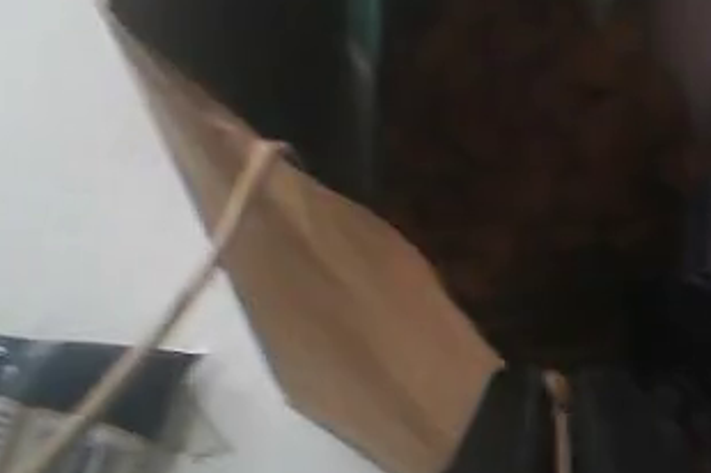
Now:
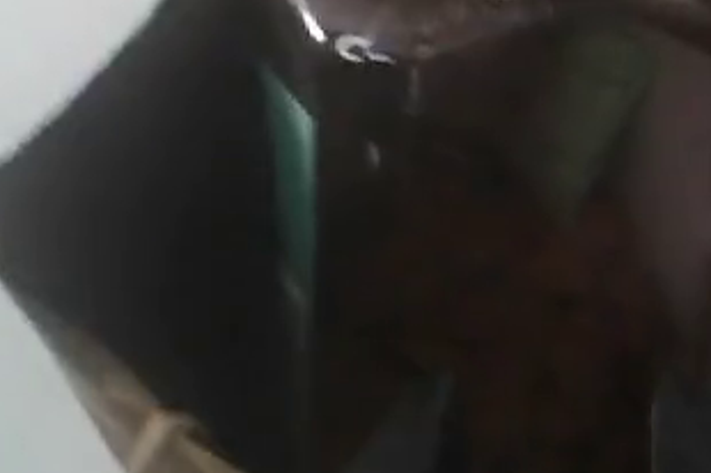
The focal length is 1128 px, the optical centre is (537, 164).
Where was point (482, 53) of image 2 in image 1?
out of view
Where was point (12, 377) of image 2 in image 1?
[76, 151]
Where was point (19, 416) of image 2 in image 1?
[83, 187]
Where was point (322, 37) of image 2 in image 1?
out of view
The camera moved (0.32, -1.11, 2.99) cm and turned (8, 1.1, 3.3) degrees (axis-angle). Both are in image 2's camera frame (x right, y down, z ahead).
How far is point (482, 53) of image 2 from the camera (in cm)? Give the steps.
Match in image 1: out of view, so can't triangulate
Estimated depth ≈ 21.4 cm
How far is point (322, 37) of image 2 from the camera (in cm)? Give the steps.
Match in image 1: out of view, so can't triangulate
Estimated depth ≈ 21.1 cm
